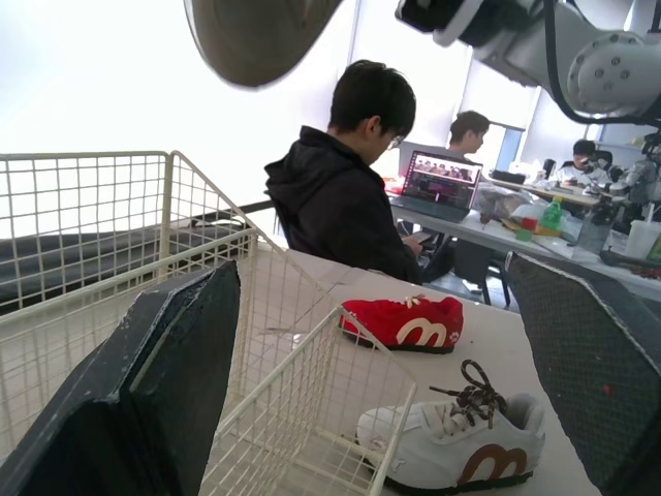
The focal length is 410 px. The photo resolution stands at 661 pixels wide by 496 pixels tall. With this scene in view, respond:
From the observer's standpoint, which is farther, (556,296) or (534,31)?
(534,31)

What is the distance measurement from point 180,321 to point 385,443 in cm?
30.7

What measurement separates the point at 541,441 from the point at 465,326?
0.940 feet

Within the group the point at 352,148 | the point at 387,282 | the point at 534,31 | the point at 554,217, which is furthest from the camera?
the point at 554,217

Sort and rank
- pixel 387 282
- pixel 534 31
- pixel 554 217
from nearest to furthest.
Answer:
1. pixel 534 31
2. pixel 387 282
3. pixel 554 217

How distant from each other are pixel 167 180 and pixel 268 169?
32.54 inches

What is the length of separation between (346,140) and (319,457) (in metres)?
0.91

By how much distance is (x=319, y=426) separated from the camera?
37.6cm

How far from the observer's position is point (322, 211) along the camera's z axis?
980mm

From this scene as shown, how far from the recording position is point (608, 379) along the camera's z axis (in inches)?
2.56

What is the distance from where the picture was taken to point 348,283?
27.91 inches

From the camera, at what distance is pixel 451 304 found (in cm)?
54.0

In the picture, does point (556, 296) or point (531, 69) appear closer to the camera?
point (556, 296)

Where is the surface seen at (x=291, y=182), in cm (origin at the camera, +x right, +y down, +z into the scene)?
(-10.9, -16.5, 107.3)

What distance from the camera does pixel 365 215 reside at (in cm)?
97.1

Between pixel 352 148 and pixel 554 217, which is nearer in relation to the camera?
pixel 352 148

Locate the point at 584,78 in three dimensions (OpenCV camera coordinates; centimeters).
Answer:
(17.6, -11.7, 28.5)

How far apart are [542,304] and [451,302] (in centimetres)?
47.4

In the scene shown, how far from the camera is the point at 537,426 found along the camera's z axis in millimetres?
341

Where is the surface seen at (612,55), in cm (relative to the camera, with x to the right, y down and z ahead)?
(18.9, -12.8, 27.4)

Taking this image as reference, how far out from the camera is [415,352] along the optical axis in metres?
0.53

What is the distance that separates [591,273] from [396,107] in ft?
3.56

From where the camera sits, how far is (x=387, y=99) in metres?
1.07
